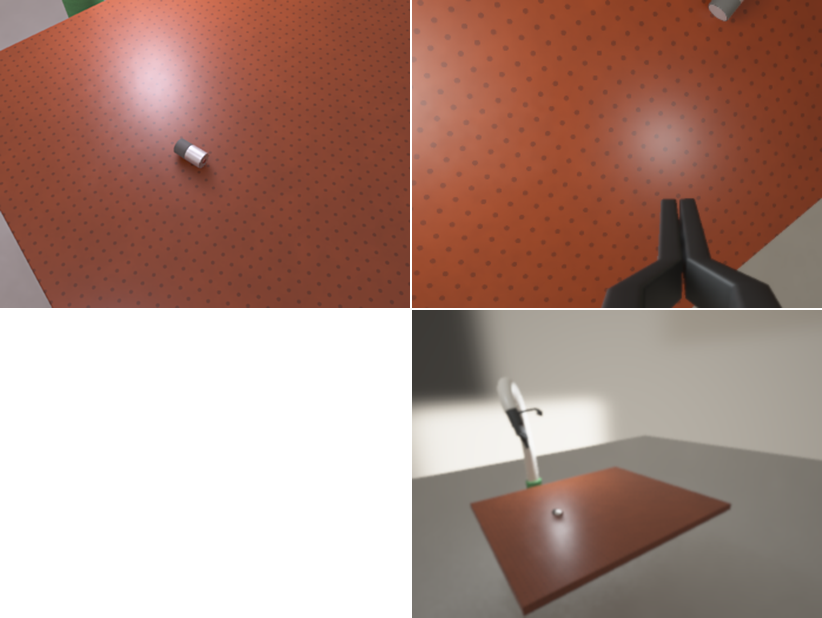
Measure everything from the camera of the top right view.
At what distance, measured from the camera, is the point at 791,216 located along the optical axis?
48.5 cm

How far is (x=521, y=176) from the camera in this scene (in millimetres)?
413

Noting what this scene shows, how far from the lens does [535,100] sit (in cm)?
39.9

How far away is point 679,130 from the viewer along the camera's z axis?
43.4 centimetres

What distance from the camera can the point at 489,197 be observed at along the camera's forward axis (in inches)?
16.18

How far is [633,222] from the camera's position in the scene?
0.45 metres

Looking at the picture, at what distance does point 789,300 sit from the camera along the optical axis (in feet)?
4.59

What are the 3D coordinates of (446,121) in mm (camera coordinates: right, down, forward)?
(-158, -32, 388)

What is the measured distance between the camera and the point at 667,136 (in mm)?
433

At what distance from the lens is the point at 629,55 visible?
40.7 cm
